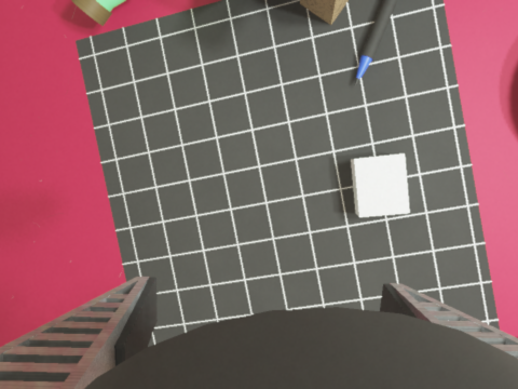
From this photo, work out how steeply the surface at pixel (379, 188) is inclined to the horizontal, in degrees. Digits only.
0
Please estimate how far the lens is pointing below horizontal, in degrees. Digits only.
82
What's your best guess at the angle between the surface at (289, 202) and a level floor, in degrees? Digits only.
0
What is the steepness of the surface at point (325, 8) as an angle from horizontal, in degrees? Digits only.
90
